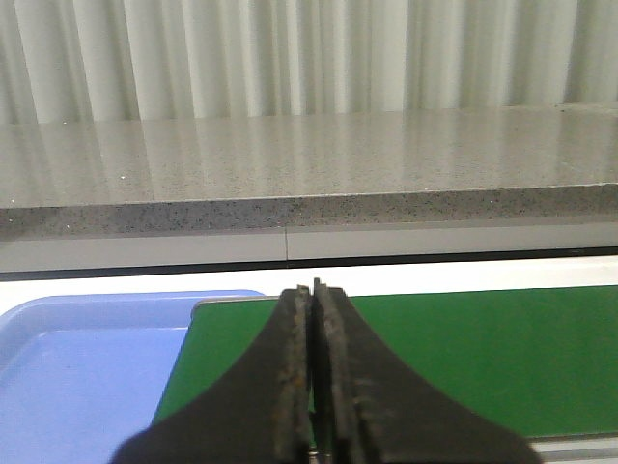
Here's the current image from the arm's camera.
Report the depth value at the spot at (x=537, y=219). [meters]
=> ~0.569m.
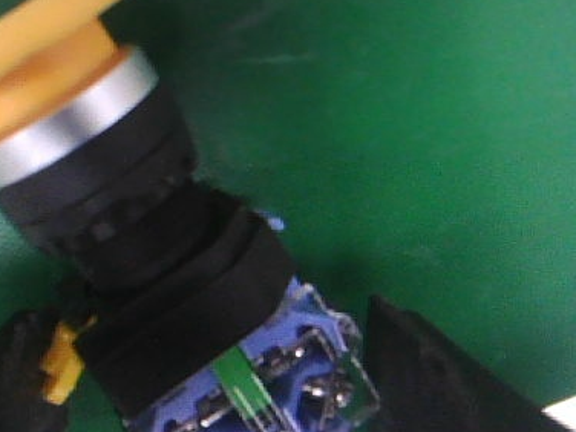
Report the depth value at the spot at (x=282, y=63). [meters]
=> ~0.115m.
